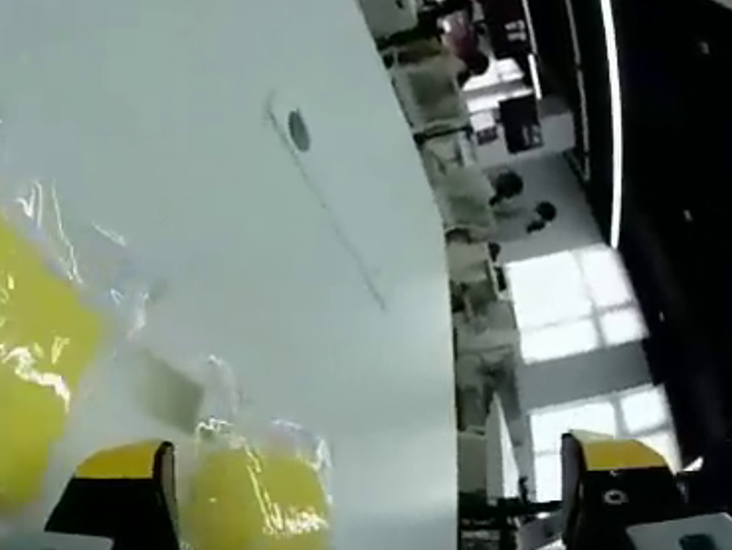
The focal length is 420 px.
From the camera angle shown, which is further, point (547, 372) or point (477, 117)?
point (547, 372)

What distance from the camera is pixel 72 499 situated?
0.217 feet

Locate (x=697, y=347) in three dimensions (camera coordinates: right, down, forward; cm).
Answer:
(341.1, 81.1, 327.8)

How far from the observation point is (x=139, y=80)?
7.37 inches

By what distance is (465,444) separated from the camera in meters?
2.198

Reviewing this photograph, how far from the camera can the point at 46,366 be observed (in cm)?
9.1

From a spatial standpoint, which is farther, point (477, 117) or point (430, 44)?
point (477, 117)

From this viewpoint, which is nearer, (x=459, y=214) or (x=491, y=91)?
(x=459, y=214)

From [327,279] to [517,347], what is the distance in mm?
5106

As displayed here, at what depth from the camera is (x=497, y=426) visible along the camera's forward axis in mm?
2092

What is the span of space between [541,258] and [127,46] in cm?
614.4

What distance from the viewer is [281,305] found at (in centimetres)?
29.7

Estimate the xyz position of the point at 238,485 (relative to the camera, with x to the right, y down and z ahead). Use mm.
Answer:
(-58, 97, 167)

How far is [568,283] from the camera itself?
5.353 m

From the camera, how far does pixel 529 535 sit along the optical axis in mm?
779

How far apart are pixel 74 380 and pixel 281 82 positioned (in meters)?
0.339

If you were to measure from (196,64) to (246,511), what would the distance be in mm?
265

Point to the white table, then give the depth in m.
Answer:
(123,12), 0.173 m

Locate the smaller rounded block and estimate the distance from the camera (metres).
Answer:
(252, 511), 0.163 metres
